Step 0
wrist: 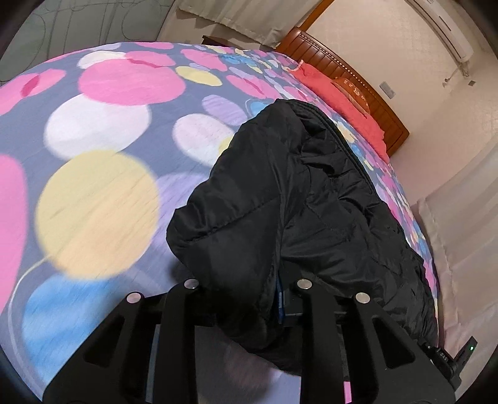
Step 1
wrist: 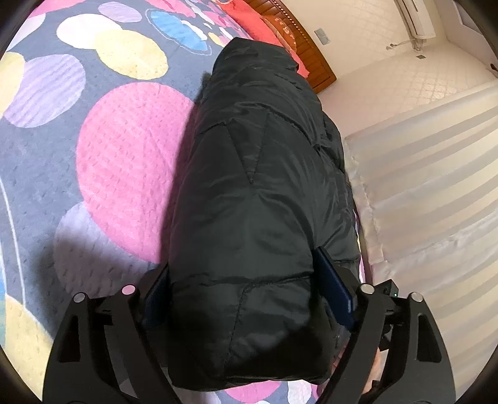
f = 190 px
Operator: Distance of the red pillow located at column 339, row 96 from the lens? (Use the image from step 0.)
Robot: 106.7 cm
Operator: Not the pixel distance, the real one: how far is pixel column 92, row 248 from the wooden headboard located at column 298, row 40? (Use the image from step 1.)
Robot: 188.3 cm
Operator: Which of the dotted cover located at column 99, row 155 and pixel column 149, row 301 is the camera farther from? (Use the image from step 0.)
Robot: The dotted cover located at column 99, row 155
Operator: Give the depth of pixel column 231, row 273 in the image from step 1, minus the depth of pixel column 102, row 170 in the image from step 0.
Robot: -4.2 cm
